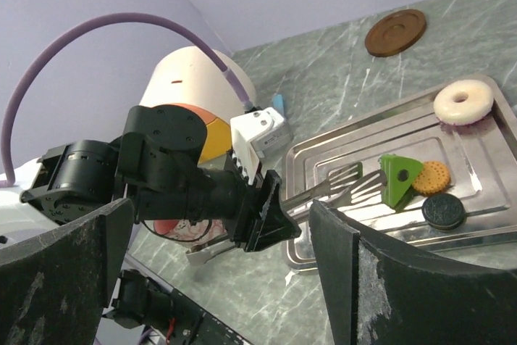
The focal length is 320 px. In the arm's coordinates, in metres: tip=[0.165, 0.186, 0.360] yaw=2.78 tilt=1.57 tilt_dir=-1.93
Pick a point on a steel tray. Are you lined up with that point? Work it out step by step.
Steel tray: at (485, 149)
Where the gripper would land if it went straight down: (418, 339)
Error right in the picture ≈ 0.156 m
Error up in the picture ≈ 0.206 m
Picture right, in the arm's axes = (cos(yaw), sin(yaw)) = (cos(2.78), sin(2.78)) = (-0.935, 0.354)
Picture up, in the arm's axes = (-sin(yaw), cos(yaw)) = (-0.354, -0.935)
Move = error right * picture right + error up * picture up = 0.156 * (-0.935, 0.354) + 0.206 * (-0.354, -0.935) = (-0.219, -0.137) m
Target = tip + move = (0.165, 0.186) + (-0.219, -0.137) = (-0.054, 0.049) m
Length of the move = sqrt((-0.219)^2 + (-0.137)^2) = 0.258 m
Lined up (within 0.02 m)? 0.258 >= 0.02, so no
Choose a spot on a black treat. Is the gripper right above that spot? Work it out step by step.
Black treat: at (442, 209)
Where the gripper would land if it went straight down: (418, 339)
Error right in the picture ≈ 0.081 m
Error up in the picture ≈ 0.136 m
Picture right, in the arm's axes = (cos(yaw), sin(yaw)) = (cos(2.78), sin(2.78)) = (-0.935, 0.354)
Picture up, in the arm's axes = (-sin(yaw), cos(yaw)) = (-0.354, -0.935)
Move = error right * picture right + error up * picture up = 0.081 * (-0.935, 0.354) + 0.136 * (-0.354, -0.935) = (-0.124, -0.098) m
Target = tip + move = (0.165, 0.186) + (-0.124, -0.098) = (0.041, 0.088) m
Length of the move = sqrt((-0.124)^2 + (-0.098)^2) = 0.158 m
Lined up (within 0.02 m)? 0.158 >= 0.02, so no
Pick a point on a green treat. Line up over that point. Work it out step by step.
Green treat: at (402, 167)
Where the gripper would land if it went straight down: (418, 339)
Error right in the picture ≈ 0.059 m (measured parallel to the ground, though from here the point appears left of the landing spot)
Error up in the picture ≈ 0.199 m
Picture right, in the arm's axes = (cos(yaw), sin(yaw)) = (cos(2.78), sin(2.78)) = (-0.935, 0.354)
Picture up, in the arm's axes = (-sin(yaw), cos(yaw)) = (-0.354, -0.935)
Move = error right * picture right + error up * picture up = 0.059 * (-0.935, 0.354) + 0.199 * (-0.354, -0.935) = (-0.126, -0.165) m
Target = tip + move = (0.165, 0.186) + (-0.126, -0.165) = (0.039, 0.021) m
Length of the move = sqrt((-0.126)^2 + (-0.165)^2) = 0.208 m
Lined up to begin with (within 0.02 m)? 0.208 >= 0.02, so no
